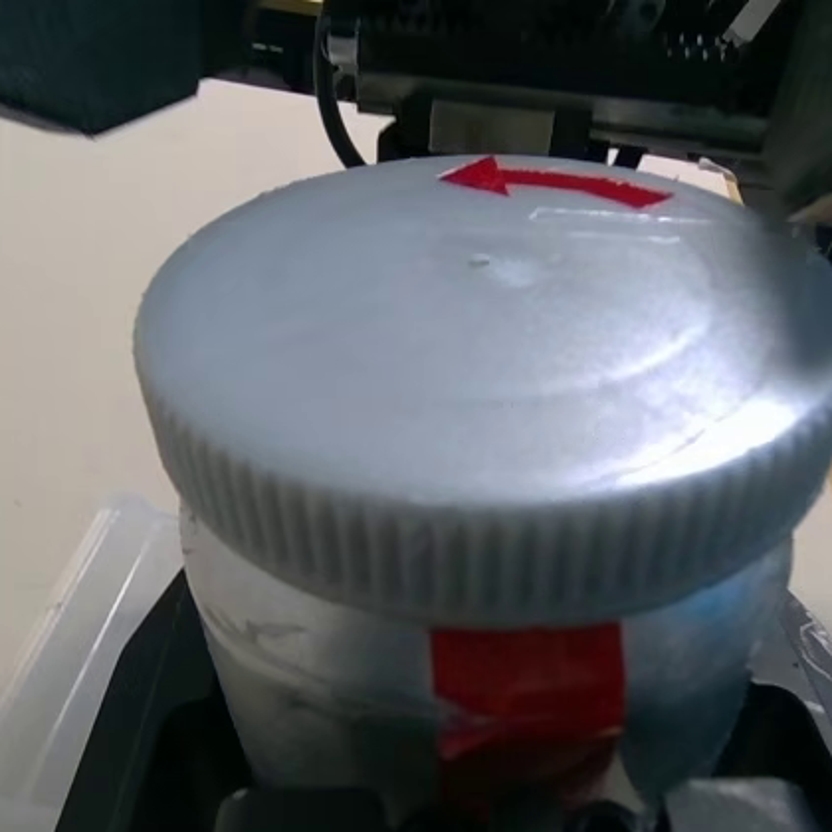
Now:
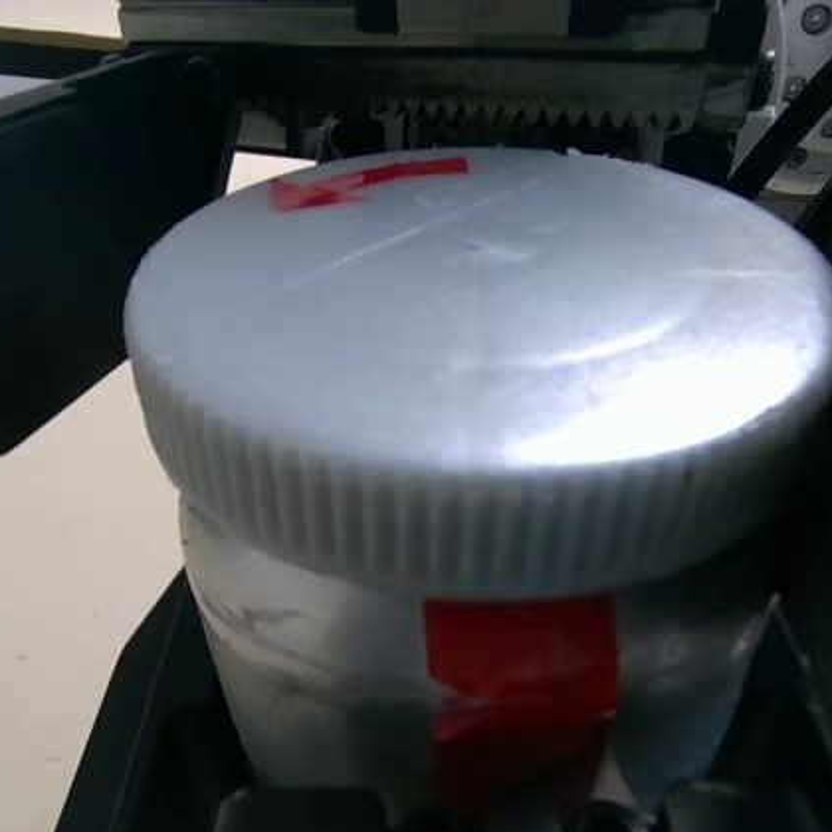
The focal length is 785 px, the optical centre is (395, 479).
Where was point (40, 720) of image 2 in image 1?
[47, 597]
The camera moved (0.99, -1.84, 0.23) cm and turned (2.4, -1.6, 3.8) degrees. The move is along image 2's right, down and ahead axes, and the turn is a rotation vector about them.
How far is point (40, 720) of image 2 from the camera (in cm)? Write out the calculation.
Match in image 1: (47, 597)
Lens distortion: small
Without the rotation = (47, 597) rotated by (-2.4, 1.6, -3.8) degrees = (80, 651)
Disparity in y = 651 − 720 = -69 px
Pixels from centre = 651 − 479 = 172 px
Depth = (focal length × move down − pixels from centre × move ahead) / disparity = (785 × (-1.84) − 172 × 0.23) / (-69) = (-1444.4 − 39.56) / (-69) = -1483.96 / (-69) = 21.5 cm
